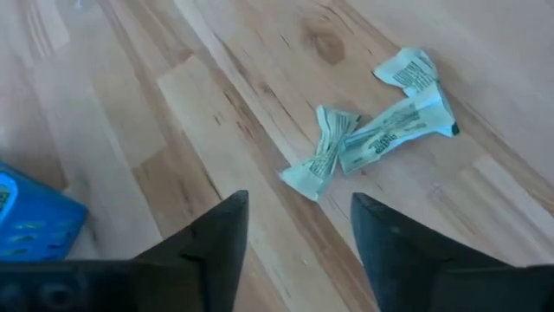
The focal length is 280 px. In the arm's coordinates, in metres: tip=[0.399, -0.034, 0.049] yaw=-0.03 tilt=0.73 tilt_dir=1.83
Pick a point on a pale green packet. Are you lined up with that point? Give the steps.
Pale green packet: pixel (306, 177)
Where the gripper would land if it went straight down: (319, 222)
Gap right in the image ≈ -0.006 m
Gap up in the image ≈ 0.025 m
Image right, in the arm's axes = (cos(yaw), sin(yaw)) = (cos(-0.03), sin(-0.03)) = (1.000, -0.030)
Image up, in the arm's axes = (-sin(yaw), cos(yaw)) = (0.030, 1.000)
Move = gap right × image right + gap up × image up = -0.006 × (1.000, -0.030) + 0.025 × (0.030, 1.000) = (-0.005, 0.025) m
Goal = tip + move = (0.399, -0.034) + (-0.005, 0.025) = (0.394, -0.009) m
Length of the move = √((-0.005)² + 0.025²) = 0.025 m
Lined up (within 0.02 m)? 0.025 ≥ 0.02, so no
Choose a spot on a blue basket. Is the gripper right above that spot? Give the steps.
Blue basket: pixel (43, 217)
Where the gripper would land if it went straight down: (319, 222)
Gap right in the image ≈ -0.141 m
Gap up in the image ≈ 0.002 m
Image right, in the arm's axes = (cos(yaw), sin(yaw)) = (cos(-0.03), sin(-0.03)) = (1.000, -0.030)
Image up, in the arm's axes = (-sin(yaw), cos(yaw)) = (0.030, 1.000)
Move = gap right × image right + gap up × image up = -0.141 × (1.000, -0.030) + 0.002 × (0.030, 1.000) = (-0.141, 0.006) m
Goal = tip + move = (0.399, -0.034) + (-0.141, 0.006) = (0.258, -0.028) m
Length of the move = √((-0.141)² + 0.006²) = 0.141 m
Lined up (within 0.02 m)? 0.141 ≥ 0.02, so no
